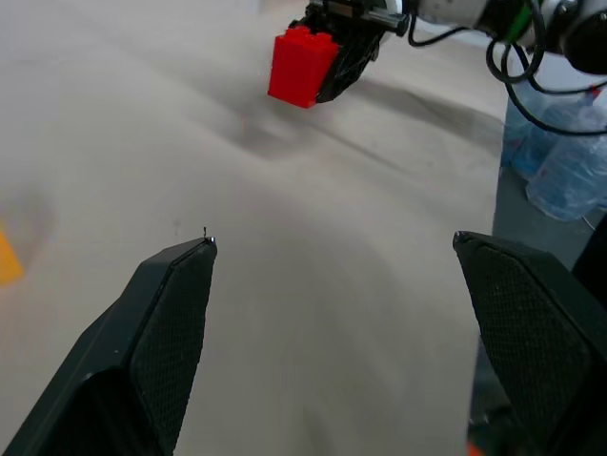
How far is the red cube @ x=302, y=67 from me, looking through this camera? About 24.1 centimetres.
What distance separates the spot at x=575, y=321 from the camera? The spot at x=575, y=321 sits about 6.0 centimetres away.
Could you estimate how far the spot at x=511, y=383 is from the camera? Somewhere near 7.5 centimetres.
